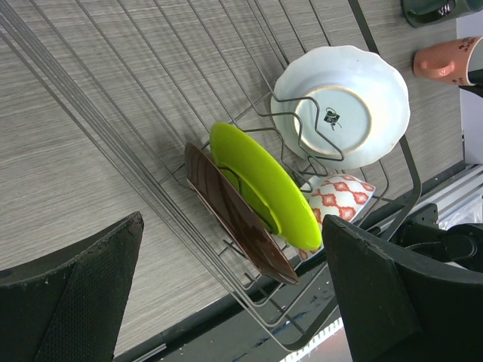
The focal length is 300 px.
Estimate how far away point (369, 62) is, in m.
0.278
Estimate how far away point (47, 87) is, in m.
0.253
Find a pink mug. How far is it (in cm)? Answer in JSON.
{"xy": [443, 62], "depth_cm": 44.1}
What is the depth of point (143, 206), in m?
0.307
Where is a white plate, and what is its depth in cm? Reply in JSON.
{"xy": [359, 92], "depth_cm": 28.6}
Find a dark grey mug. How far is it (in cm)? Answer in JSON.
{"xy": [421, 13], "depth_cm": 44.1}
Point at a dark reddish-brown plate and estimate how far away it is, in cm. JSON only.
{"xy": [219, 195], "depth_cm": 22.3}
